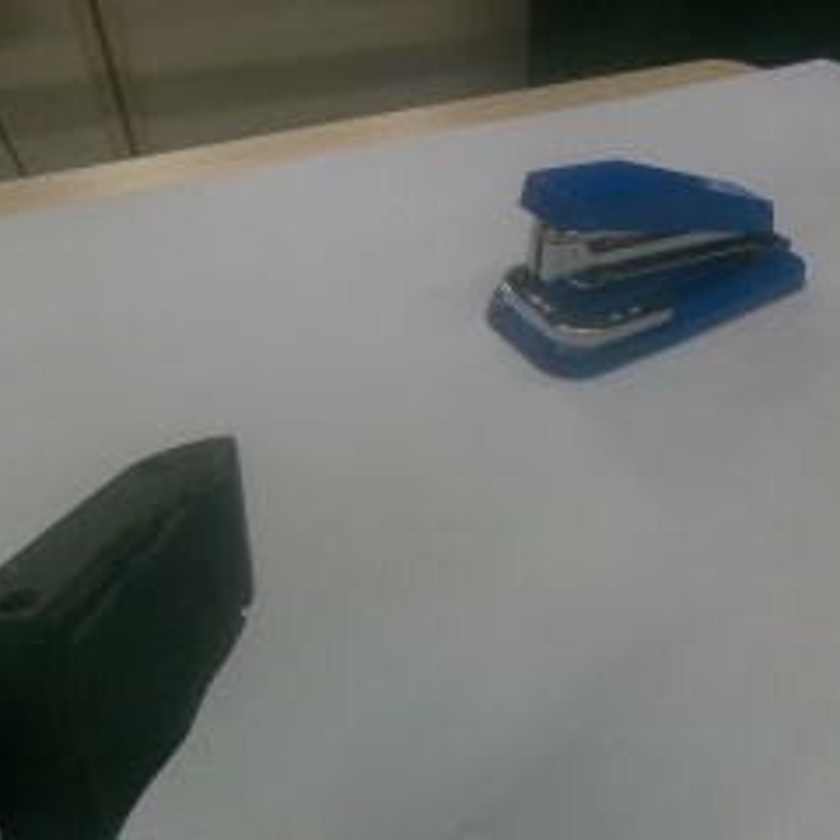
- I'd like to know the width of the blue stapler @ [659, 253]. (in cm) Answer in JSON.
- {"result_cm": 6.8}
